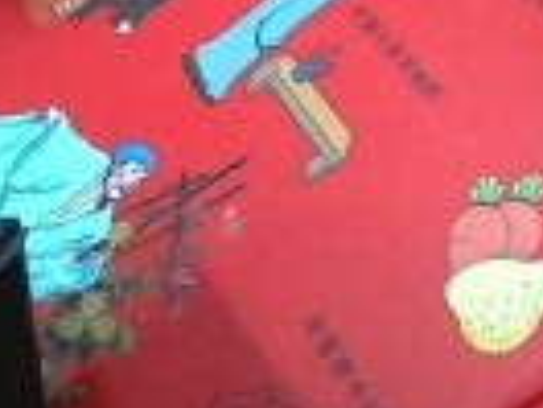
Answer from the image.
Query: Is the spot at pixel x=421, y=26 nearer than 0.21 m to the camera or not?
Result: Yep.
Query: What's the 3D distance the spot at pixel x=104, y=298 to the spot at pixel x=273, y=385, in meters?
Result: 0.025 m.
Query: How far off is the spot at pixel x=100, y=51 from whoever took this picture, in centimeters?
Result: 12.6 cm.
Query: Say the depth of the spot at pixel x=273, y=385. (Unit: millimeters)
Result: 92 mm.
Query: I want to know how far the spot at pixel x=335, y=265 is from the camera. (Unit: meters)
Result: 0.096 m.
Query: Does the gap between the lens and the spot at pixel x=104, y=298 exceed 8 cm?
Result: Yep.
